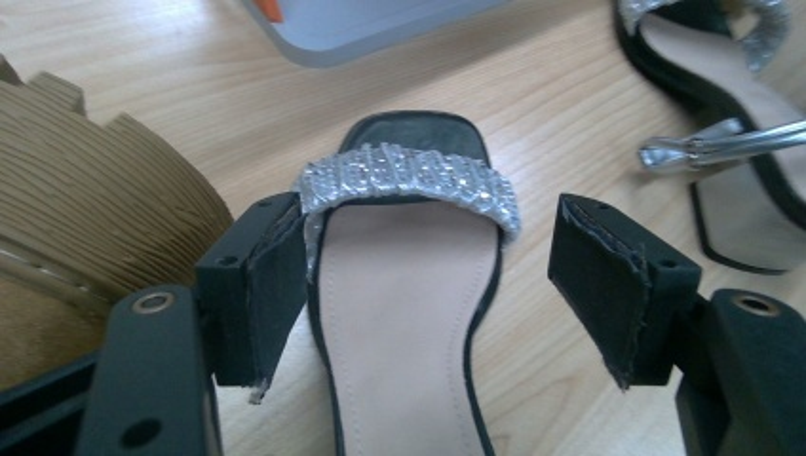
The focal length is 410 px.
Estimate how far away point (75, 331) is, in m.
0.104
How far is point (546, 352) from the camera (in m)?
0.184
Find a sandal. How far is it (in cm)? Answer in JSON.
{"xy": [409, 208], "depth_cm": 18.6}
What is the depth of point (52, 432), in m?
0.058
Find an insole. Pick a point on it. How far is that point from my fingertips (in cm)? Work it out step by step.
Where the fingertips would meet: pixel (420, 210), depth ≈ 10.8 cm
Insole: pixel (409, 253), depth ≈ 17.6 cm
Ahead = object depth - fingertip depth = 17.6 - 10.8 = 6.8 cm
Right of the fingertips ≈ -0.2 cm
Down from the fingertips ≈ 1.6 cm
Total distance = sqrt(ahead^2 + right^2 + down^2) = sqrt(6.8^2 + (-0.2)^2 + 1.6^2) = 7.0 cm
